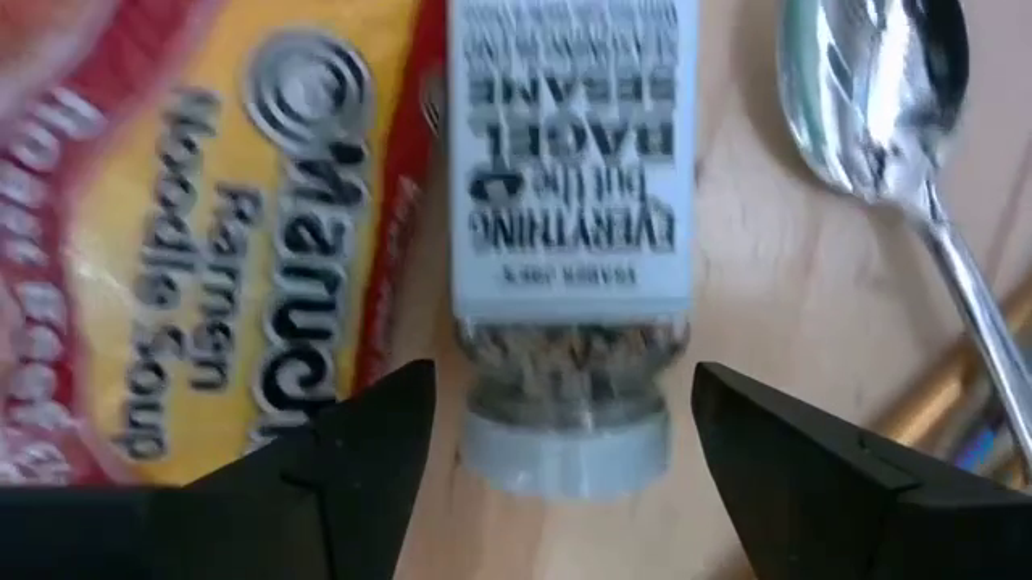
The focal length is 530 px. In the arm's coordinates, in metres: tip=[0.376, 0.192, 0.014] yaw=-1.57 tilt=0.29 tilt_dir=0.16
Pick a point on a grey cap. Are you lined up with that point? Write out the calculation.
Grey cap: pixel (565, 448)
Going straight down, the gripper lands at: (569, 383)
Gap right in the picture ≈ -0.001 m
Gap up in the picture ≈ -0.007 m
Picture right, in the arm's axes = (cos(yaw), sin(yaw)) = (cos(-1.57), sin(-1.57)) = (0.001, -1.000)
Picture up, in the arm's axes = (-sin(yaw), cos(yaw)) = (1.000, 0.001)
Move = gap right × picture right + gap up × picture up = -0.001 × (0.001, -1.000) + (-0.007) × (1.000, 0.001) = (-0.007, 0.001) m
New position = tip + move = (0.376, 0.192) + (-0.007, 0.001) = (0.369, 0.193) m
Length of the move = √((-0.007)² + 0.001²) = 0.007 m
Lined up (within 0.02 m)? 0.007 < 0.02, so yes
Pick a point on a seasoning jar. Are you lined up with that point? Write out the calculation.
Seasoning jar: pixel (573, 179)
Going straight down, the gripper lands at: (569, 383)
Gap right in the picture ≈ -0.001 m
Gap up in the picture ≈ 0.039 m
Picture right, in the arm's axes = (cos(yaw), sin(yaw)) = (cos(-1.57), sin(-1.57)) = (0.001, -1.000)
Picture up, in the arm's axes = (-sin(yaw), cos(yaw)) = (1.000, 0.001)
Move = gap right × picture right + gap up × picture up = -0.001 × (0.001, -1.000) + 0.039 × (1.000, 0.001) = (0.039, 0.001) m
New position = tip + move = (0.376, 0.192) + (0.039, 0.001) = (0.415, 0.193) m
Length of the move = √(0.039² + 0.001²) = 0.039 m
Lined up (within 0.02 m)? 0.039 ≥ 0.02, so no
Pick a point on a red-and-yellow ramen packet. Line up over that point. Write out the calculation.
Red-and-yellow ramen packet: pixel (195, 242)
Going straight down, the gripper lands at: (569, 383)
Gap right in the picture ≈ -0.067 m
Gap up in the picture ≈ 0.028 m
Picture right, in the arm's axes = (cos(yaw), sin(yaw)) = (cos(-1.57), sin(-1.57)) = (0.001, -1.000)
Picture up, in the arm's axes = (-sin(yaw), cos(yaw)) = (1.000, 0.001)
Move = gap right × picture right + gap up × picture up = -0.067 × (0.001, -1.000) + 0.028 × (1.000, 0.001) = (0.028, 0.067) m
New position = tip + move = (0.376, 0.192) + (0.028, 0.067) = (0.404, 0.259) m
Length of the move = √(0.028² + 0.067²) = 0.073 m
Lined up to begin with (within 0.02 m)? 0.073 ≥ 0.02, so no
